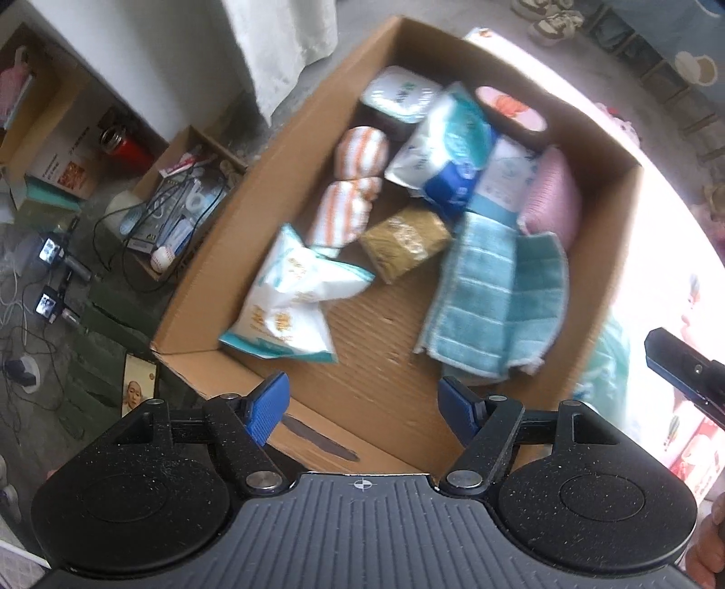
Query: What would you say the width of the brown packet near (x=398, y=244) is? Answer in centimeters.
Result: Approx. 5.0 cm.
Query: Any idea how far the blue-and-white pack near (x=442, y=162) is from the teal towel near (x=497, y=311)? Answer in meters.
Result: Approx. 0.141 m.
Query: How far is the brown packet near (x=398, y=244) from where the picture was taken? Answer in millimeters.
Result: Approx. 301 mm.
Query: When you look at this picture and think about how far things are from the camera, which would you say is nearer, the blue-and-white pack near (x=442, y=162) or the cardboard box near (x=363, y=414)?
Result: The blue-and-white pack.
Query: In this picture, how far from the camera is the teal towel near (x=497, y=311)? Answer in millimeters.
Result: Approx. 292 mm.
